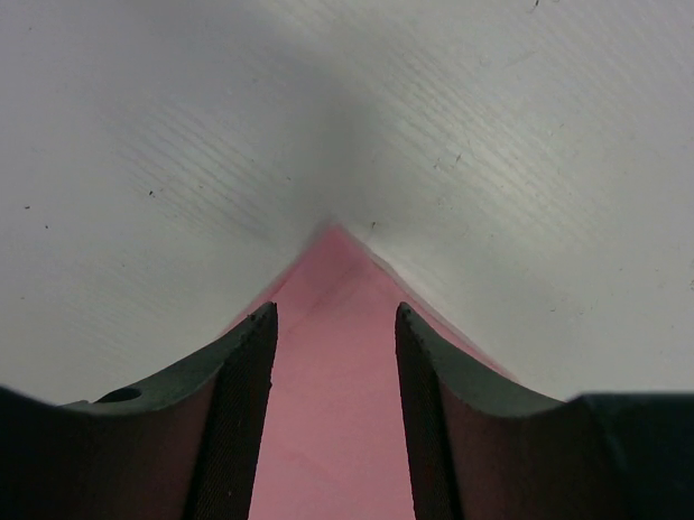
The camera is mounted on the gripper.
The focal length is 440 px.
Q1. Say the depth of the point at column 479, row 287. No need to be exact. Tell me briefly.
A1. Estimated at 19 centimeters.

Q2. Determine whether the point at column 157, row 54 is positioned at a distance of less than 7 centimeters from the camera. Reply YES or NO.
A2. NO.

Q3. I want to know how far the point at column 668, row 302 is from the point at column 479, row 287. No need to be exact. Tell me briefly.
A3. About 9 centimeters.

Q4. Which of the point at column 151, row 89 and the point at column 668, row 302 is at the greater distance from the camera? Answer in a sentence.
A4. That would be the point at column 668, row 302.

